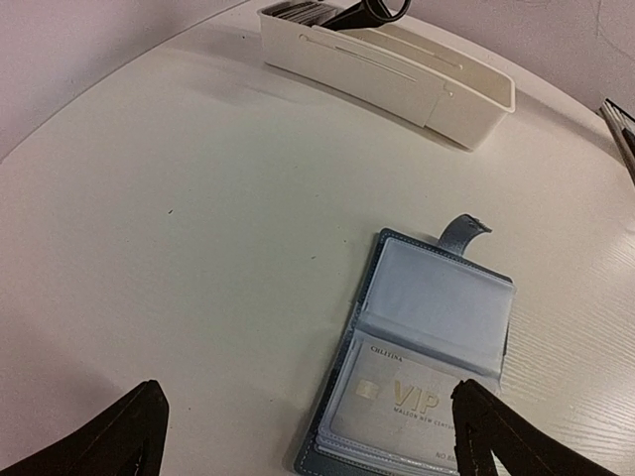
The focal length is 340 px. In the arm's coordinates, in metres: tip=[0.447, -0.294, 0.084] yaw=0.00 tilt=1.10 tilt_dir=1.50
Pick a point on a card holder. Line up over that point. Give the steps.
Card holder: pixel (427, 329)
Spot straight below the gripper: (289, 426)
Offset right in the image ≈ 0.080 m
Offset up in the image ≈ 0.054 m
Image right, in the arm's axes = (cos(yaw), sin(yaw)) = (cos(0.00), sin(0.00)) = (1.000, 0.000)
Image up, in the arm's axes = (-sin(yaw), cos(yaw)) = (0.000, 1.000)
Move = offset right × image right + offset up × image up = 0.080 × (1.000, 0.000) + 0.054 × (0.000, 1.000) = (0.080, 0.054) m
New position = tip + move = (0.447, -0.294) + (0.080, 0.054) = (0.527, -0.240) m
Distance to move = √(0.080² + 0.054²) = 0.097 m
Lined up to begin with (within 0.02 m)? 0.097 ≥ 0.02, so no
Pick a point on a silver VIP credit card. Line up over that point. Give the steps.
Silver VIP credit card: pixel (393, 411)
Spot straight below the gripper: (289, 426)
Offset right in the image ≈ 0.055 m
Offset up in the image ≈ 0.007 m
Image right, in the arm's axes = (cos(yaw), sin(yaw)) = (cos(0.00), sin(0.00)) = (1.000, 0.000)
Image up, in the arm's axes = (-sin(yaw), cos(yaw)) = (0.000, 1.000)
Move = offset right × image right + offset up × image up = 0.055 × (1.000, 0.000) + 0.007 × (0.000, 1.000) = (0.055, 0.007) m
New position = tip + move = (0.447, -0.294) + (0.055, 0.007) = (0.502, -0.287) m
Distance to move = √(0.055² + 0.007²) = 0.055 m
Lined up to begin with (within 0.02 m)? 0.055 ≥ 0.02, so no
